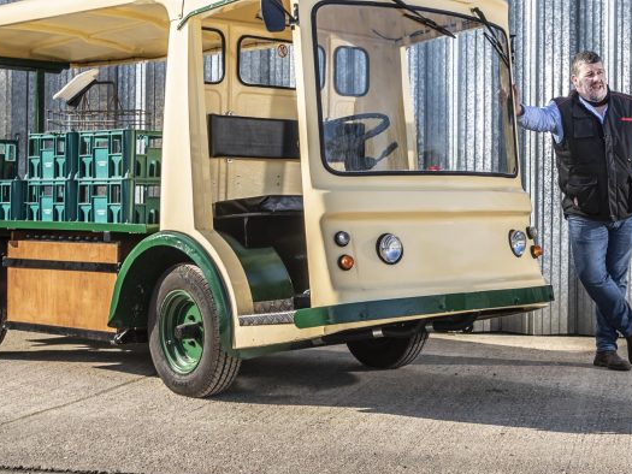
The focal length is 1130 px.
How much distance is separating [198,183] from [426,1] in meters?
1.65

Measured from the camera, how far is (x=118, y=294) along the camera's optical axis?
6720 mm

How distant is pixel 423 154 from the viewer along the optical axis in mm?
6433

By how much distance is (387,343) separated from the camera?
733cm

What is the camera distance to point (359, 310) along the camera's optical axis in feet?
18.6

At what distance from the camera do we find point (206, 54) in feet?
22.2

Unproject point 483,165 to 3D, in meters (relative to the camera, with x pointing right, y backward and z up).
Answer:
(0.98, -6.56, 0.42)

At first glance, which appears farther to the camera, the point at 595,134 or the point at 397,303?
the point at 595,134

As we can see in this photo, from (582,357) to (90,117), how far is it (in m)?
4.63

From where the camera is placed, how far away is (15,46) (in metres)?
8.78

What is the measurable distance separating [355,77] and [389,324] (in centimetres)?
140

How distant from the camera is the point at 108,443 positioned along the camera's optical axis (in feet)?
17.7

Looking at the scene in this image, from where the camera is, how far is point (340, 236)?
574cm

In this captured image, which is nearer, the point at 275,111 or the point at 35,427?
the point at 35,427

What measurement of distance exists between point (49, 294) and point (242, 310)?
197 centimetres

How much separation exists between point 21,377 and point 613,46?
519 cm

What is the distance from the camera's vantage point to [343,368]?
7454 millimetres

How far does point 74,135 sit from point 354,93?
2140 millimetres

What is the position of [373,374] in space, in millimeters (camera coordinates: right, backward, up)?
(366, -7183, -865)

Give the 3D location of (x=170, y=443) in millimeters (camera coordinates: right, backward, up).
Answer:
(-668, -5358, -949)

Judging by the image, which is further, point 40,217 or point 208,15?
point 40,217
